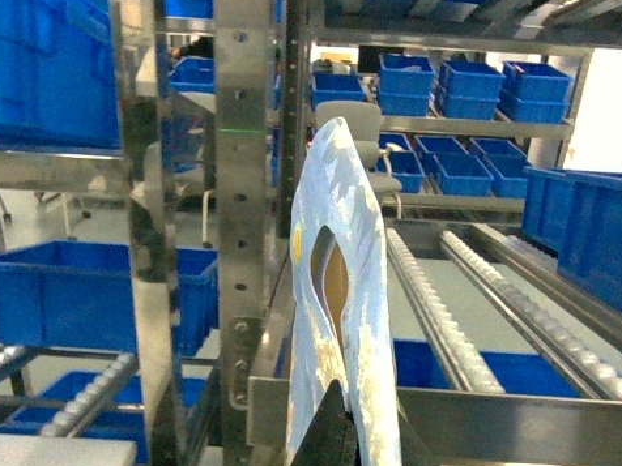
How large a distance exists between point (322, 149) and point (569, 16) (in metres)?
1.163

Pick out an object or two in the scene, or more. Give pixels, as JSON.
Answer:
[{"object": "flat pale bag", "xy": [336, 291]}]

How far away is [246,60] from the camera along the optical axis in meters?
0.490

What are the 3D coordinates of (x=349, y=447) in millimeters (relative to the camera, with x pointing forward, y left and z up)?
(73, -6, -31)

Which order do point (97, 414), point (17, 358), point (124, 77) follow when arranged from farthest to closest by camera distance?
point (17, 358), point (97, 414), point (124, 77)

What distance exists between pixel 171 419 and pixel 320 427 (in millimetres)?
573

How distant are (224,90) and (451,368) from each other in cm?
40.0

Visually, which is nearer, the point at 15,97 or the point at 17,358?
the point at 15,97

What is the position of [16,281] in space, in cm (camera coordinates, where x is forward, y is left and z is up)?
(101.1, 57.8, -9.5)

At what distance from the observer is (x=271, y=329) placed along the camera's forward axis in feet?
1.919

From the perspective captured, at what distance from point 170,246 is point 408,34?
34.74 inches

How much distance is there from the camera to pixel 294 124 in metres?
1.111

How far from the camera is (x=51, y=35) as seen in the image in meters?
0.540

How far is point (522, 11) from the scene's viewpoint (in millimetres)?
1129

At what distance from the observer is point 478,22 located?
117.8 centimetres

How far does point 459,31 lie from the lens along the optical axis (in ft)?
3.917

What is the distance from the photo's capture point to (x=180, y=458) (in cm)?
62.3
